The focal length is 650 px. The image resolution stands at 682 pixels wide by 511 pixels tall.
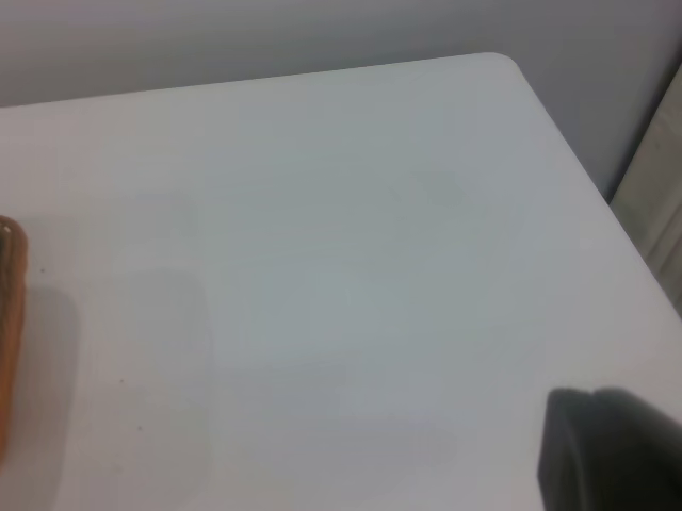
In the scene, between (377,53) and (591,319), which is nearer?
(591,319)

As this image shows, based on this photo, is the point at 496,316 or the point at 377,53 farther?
the point at 377,53

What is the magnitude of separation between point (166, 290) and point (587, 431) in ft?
1.476

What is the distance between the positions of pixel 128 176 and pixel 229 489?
0.312m

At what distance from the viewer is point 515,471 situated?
41.9 centimetres

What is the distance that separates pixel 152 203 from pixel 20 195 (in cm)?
11.8

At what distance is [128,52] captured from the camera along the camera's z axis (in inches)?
27.93

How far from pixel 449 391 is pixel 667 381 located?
15.3 cm

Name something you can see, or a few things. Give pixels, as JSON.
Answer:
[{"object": "brown basket", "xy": [9, 320]}]

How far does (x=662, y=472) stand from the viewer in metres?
0.096

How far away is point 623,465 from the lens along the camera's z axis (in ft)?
0.314

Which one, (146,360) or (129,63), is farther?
(129,63)

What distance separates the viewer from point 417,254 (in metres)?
0.535

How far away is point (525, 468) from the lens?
1.378 feet

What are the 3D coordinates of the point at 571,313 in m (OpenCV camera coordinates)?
(0.181, 0.040, 0.499)

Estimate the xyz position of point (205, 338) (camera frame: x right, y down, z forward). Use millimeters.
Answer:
(-99, 58, 492)

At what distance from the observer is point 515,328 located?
0.491m

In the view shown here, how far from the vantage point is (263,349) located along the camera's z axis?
1.583ft
